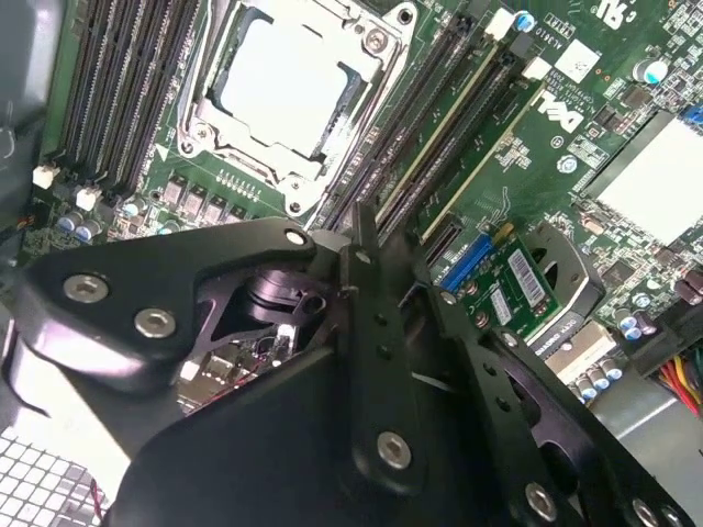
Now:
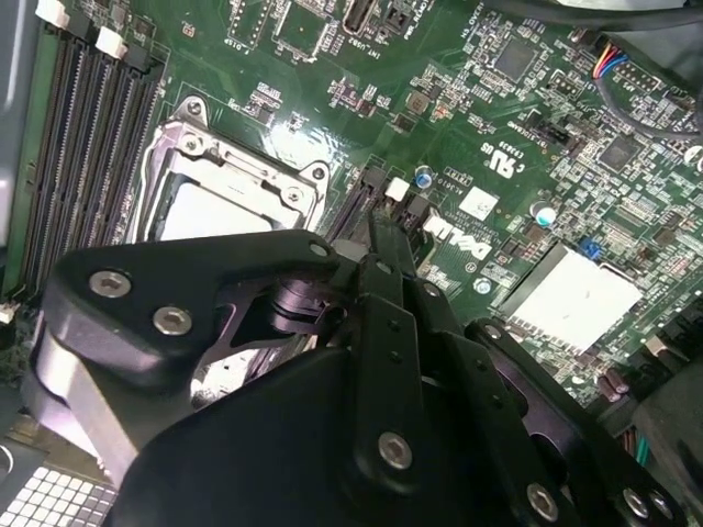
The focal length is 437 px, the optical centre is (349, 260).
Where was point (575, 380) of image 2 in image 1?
[650, 284]
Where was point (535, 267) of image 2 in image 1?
[628, 143]
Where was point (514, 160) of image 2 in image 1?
[625, 6]
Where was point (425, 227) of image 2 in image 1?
[526, 72]
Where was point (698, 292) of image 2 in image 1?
out of view
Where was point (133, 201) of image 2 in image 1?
[193, 48]
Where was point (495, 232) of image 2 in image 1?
[591, 98]
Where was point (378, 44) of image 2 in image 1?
out of view
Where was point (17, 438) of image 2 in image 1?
hidden
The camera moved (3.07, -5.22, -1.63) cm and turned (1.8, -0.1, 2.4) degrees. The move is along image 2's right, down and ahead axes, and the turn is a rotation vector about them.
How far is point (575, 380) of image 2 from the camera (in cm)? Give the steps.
Match in image 1: (650, 284)
Lens distortion: small
With the camera's turn undone = (650, 284) rotated by (-1.8, 0.1, -2.4) degrees = (653, 285)
Parallax in y = 285 - 380 = -95 px
Pixels from centre = 285 - 260 = 25 px
Depth = (focal length * move down - pixels from centre * move ahead) / parallax = (437 * (-5.22) - 25 * (-1.63)) / (-95) = (-2281.14 - (-40.75)) / (-95) = -2240.39 / (-95) = 23.6 cm
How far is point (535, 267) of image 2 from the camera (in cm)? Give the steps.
Match in image 1: (628, 143)
Lens distortion: small
With the camera's turn undone = (628, 143) rotated by (-1.8, 0.1, -2.4) degrees = (622, 146)
Parallax in y = 146 - 267 = -121 px
Pixels from centre = 146 - 260 = -114 px
Depth = (focal length * move down - pixels from centre * move ahead) / parallax = (437 * (-5.22) - (-114) * (-1.63)) / (-121) = (-2281.14 - 185.82) / (-121) = -2466.96 / (-121) = 20.4 cm
